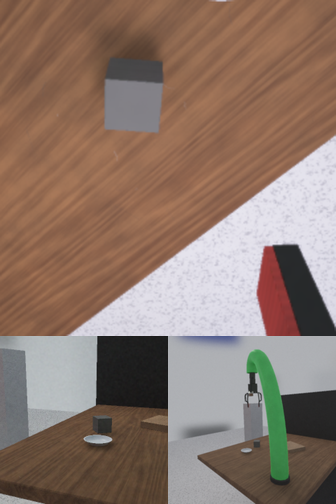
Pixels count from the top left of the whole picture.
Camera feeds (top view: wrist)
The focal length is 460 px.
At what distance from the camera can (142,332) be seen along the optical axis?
2.029m

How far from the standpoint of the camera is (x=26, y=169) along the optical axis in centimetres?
49.0

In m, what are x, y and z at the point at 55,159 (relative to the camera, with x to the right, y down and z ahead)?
(-0.120, -0.009, 0.483)

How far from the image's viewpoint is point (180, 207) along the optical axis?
0.523 metres

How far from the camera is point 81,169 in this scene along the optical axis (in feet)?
1.612

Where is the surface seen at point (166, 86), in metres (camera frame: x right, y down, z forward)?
(-0.002, -0.079, 0.437)

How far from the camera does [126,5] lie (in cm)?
39.2

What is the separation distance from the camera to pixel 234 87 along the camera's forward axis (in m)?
0.439

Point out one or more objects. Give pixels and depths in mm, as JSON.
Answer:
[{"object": "block", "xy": [132, 94], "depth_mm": 388}]

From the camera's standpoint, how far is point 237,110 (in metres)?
0.453

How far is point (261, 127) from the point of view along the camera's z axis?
465mm
